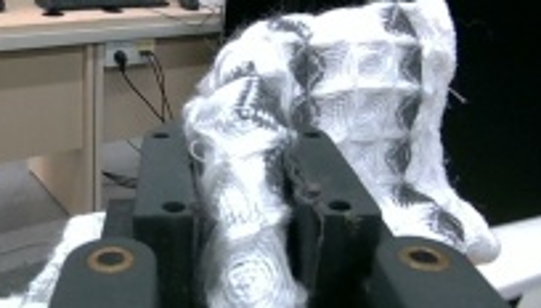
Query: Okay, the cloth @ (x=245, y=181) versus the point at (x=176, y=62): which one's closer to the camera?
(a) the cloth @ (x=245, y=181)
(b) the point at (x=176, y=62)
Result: (a)
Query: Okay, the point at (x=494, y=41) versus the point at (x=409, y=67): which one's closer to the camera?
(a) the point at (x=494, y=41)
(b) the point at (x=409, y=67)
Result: (b)
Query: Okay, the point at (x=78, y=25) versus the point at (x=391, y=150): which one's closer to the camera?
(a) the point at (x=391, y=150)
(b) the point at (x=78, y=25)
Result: (a)
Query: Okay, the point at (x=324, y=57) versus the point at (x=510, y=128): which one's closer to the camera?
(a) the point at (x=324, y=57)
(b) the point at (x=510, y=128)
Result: (a)
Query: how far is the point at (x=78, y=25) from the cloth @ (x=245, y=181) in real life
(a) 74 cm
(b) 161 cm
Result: (b)
